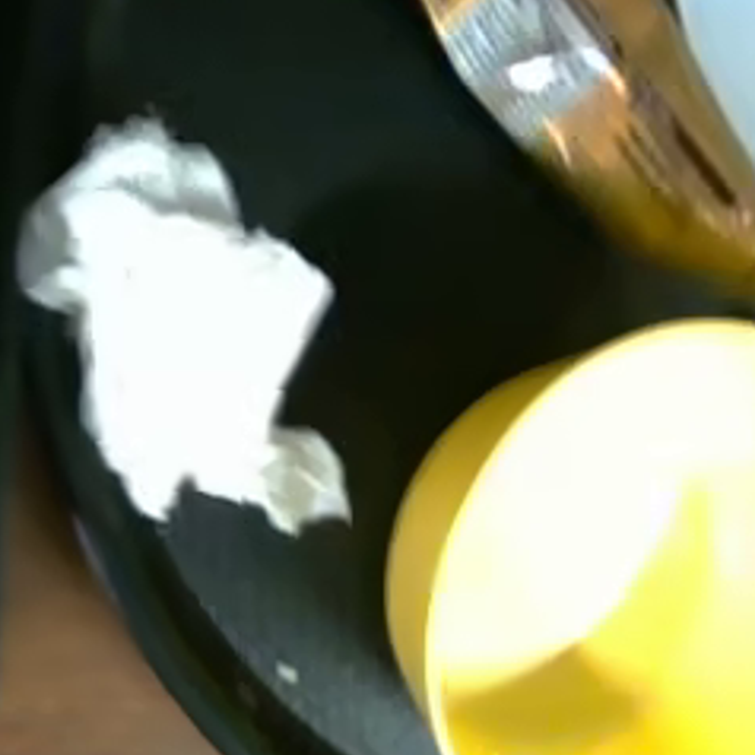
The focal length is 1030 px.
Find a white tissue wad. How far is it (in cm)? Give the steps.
Pixel: (185, 331)
Edge pixels: (84, 387), (324, 278)
Span in the image = sqrt((324 - 84)^2 + (387 - 278)^2) = 264 px
Physical span: about 4.9 cm
Depth = focal length * physical span / span in the image = 1030 * 4.9 / 264 = 19.1 cm
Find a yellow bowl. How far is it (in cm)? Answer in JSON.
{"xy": [658, 613], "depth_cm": 26.1}
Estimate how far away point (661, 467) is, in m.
0.255
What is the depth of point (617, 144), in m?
0.214
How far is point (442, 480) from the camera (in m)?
0.218
